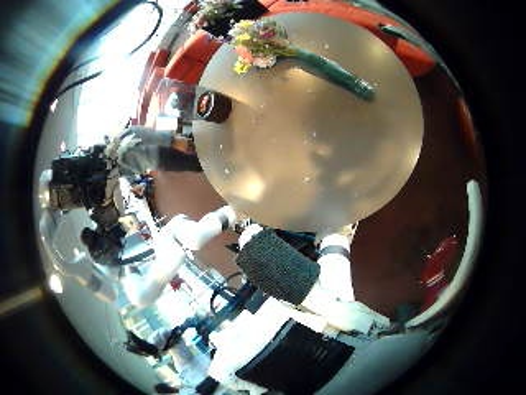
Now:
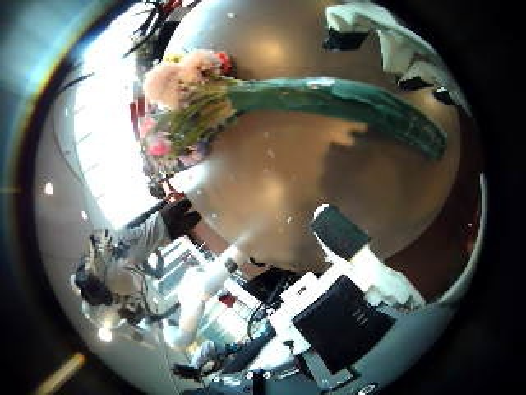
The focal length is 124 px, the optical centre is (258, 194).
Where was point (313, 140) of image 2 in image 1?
[340, 136]
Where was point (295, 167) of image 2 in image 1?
[325, 145]
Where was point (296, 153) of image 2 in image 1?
[329, 139]
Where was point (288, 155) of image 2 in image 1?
[324, 138]
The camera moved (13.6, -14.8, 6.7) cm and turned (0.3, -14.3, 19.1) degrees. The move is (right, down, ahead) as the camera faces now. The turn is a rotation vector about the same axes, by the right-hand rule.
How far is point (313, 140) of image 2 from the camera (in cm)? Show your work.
Match in image 1: (340, 136)
Lens distortion: too large to triangulate
Estimated depth ≈ 14.5 cm
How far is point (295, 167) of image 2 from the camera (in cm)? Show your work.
Match in image 1: (325, 145)
Lens distortion: too large to triangulate
Estimated depth ≈ 17.8 cm
